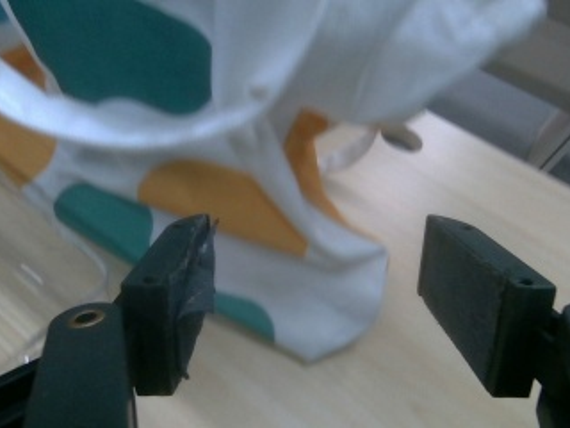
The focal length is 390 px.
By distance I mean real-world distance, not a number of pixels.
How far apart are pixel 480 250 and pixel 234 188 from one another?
0.501 ft

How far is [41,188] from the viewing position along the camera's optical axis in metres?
0.261

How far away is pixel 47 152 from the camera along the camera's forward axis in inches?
10.33

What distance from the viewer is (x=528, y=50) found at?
1195 mm

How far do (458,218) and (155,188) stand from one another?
0.880 ft

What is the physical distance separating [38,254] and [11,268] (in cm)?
1.6

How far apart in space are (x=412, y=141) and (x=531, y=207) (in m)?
0.136

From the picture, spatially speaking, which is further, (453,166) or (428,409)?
(453,166)

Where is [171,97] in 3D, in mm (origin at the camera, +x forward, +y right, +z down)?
(183, -54, -55)

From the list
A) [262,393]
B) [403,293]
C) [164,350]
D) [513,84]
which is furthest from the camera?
[513,84]

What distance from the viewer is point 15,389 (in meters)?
0.061

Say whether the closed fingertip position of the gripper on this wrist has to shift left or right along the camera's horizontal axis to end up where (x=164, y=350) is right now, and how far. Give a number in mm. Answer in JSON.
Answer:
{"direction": "left", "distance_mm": 30}

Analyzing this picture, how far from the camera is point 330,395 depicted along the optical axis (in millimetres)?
228

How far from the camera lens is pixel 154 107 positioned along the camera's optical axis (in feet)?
0.619

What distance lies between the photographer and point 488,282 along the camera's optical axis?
0.075 metres

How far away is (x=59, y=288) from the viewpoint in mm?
232

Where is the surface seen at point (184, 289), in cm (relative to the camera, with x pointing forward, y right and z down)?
(7.7, -2.0, 1.5)

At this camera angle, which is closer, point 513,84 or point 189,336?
point 189,336

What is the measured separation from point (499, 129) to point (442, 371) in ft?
5.064

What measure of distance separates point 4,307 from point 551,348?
0.260 meters

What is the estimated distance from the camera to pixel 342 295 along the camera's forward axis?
0.802ft

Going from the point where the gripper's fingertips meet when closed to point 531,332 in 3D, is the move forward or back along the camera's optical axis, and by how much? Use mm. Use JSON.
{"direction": "back", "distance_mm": 42}

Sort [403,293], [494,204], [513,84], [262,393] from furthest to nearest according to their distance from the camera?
[513,84], [494,204], [403,293], [262,393]

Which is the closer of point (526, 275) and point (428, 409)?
point (526, 275)

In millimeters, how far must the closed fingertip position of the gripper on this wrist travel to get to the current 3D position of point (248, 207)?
110

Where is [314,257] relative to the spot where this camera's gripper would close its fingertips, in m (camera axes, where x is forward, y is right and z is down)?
(0.118, 0.010, 0.019)

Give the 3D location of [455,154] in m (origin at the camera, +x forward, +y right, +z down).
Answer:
(0.423, 0.185, -0.065)
